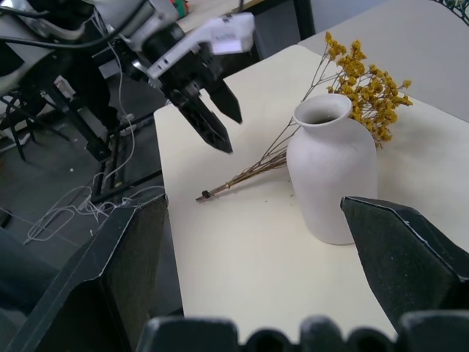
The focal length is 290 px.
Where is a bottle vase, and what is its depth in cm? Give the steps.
Location: (329, 176)
Edge pixels: (288, 169), (377, 169)
Span in pixels = 377 − 288 = 89 px
True span ≈ 7.6 cm
Depth = focal length × true span / span in pixels = 290 × 7.6 / 89 = 24.8 cm
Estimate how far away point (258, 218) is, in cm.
35.6
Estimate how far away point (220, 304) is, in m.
0.29
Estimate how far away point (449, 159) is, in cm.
33.1
